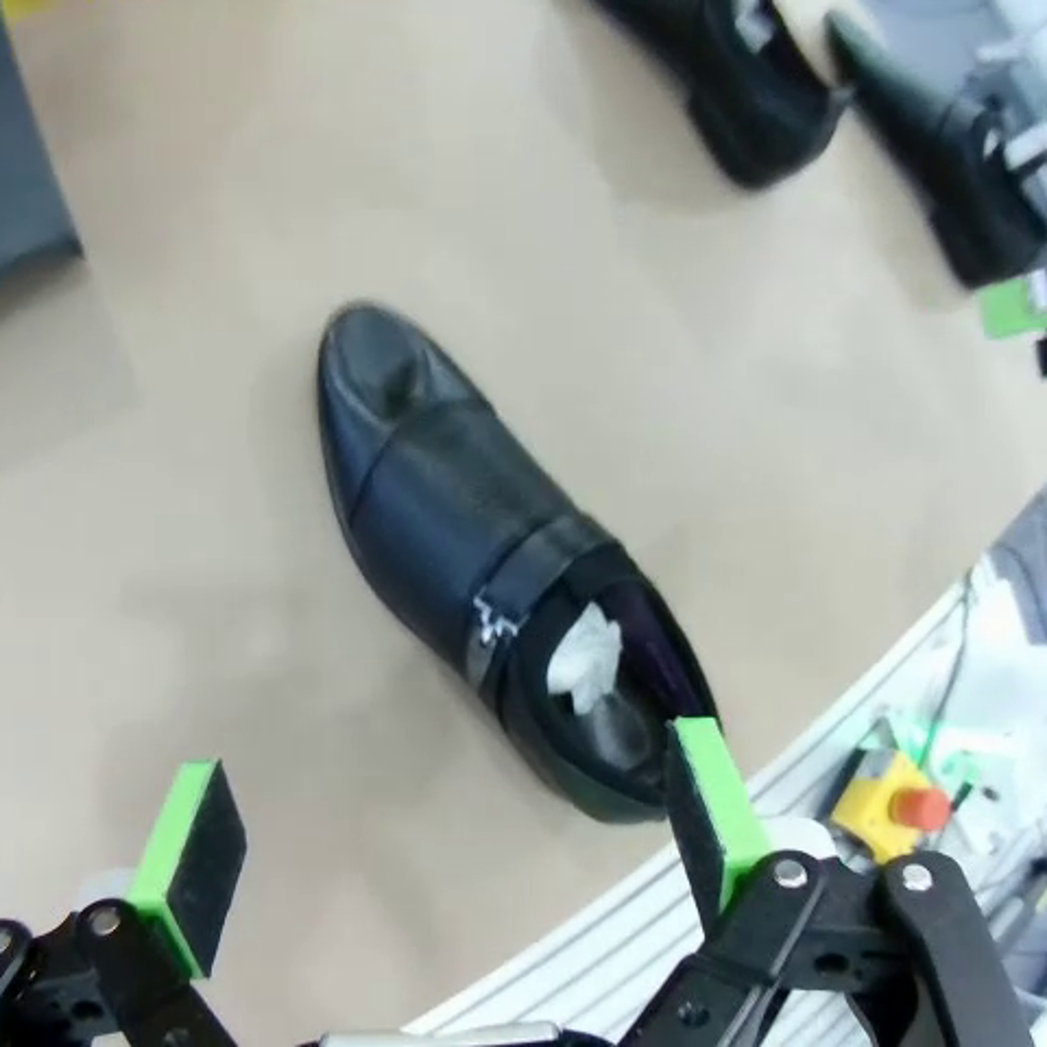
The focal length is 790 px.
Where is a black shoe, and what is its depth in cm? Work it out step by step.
Pixel: (470, 544)
Edges: (421, 637), (570, 502)
Size in pixels = sqrt((570 - 421)^2 + (637 - 502)^2) = 201 px
Real size ≈ 8.9 cm
Distance = focal length * real size / size in pixels = 790 * 8.9 / 201 = 35.0 cm
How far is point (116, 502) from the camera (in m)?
0.348
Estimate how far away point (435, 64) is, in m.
0.427
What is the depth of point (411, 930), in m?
0.361
